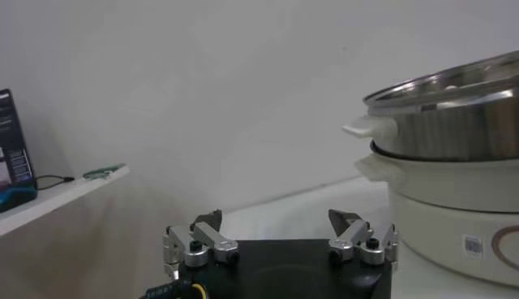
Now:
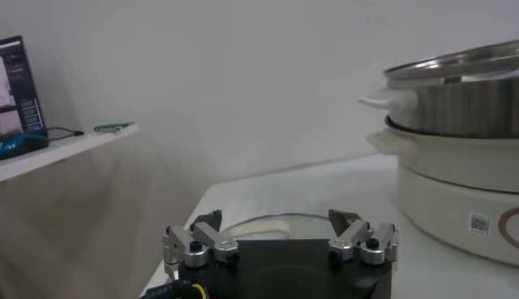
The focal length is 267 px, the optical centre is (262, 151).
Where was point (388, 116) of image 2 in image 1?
[373, 142]
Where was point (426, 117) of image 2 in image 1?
[408, 143]
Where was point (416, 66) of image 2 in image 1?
[394, 90]
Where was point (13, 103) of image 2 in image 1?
[1, 155]
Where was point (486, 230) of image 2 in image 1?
[481, 252]
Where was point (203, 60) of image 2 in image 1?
[190, 97]
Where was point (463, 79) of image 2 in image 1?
[438, 106]
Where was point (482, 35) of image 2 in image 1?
[454, 53]
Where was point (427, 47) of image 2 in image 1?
[405, 68]
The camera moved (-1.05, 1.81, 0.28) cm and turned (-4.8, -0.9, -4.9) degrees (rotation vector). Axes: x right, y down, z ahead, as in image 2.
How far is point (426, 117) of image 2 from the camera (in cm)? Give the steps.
In image 1: (408, 143)
Lens distortion: small
Without the rotation = (408, 143) rotated by (4.8, 0.9, 4.9) degrees = (415, 133)
Disparity in y = 133 - 117 = 16 px
Pixels from centre = 133 - 151 = -18 px
Depth = (focal length · move down - pixels from centre · move ahead) / disparity = (267 · 1.81 - (-18) · 0.28) / 16 = (483.27 - (-5.04)) / 16 = 488.31 / 16 = 30.5 cm
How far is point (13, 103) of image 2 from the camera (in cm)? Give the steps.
In image 1: (1, 155)
Lens distortion: small
Without the rotation = (1, 155) rotated by (4.8, 0.9, 4.9) degrees = (9, 111)
Disparity in y = 111 - 103 = 8 px, too small to triangulate
Depth by eye ≈ 64.0 cm
